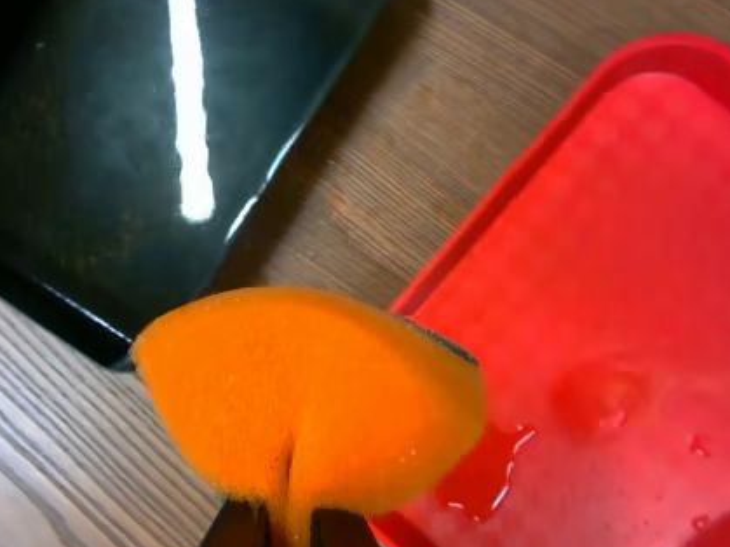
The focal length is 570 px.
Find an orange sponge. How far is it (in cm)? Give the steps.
Position in the image: (321, 406)
Endpoints: (205, 478), (440, 345)
Size in the image = sqrt((440 - 205)**2 + (478 - 345)**2) = 270 px
True size ~ 4.2 cm
Depth = focal length * true size / size in the image = 570 * 4.2 / 270 = 8.9 cm
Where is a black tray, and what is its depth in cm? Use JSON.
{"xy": [77, 190], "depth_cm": 31.5}
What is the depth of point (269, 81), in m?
0.30
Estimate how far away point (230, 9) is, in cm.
30.7
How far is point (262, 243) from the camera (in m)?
0.31
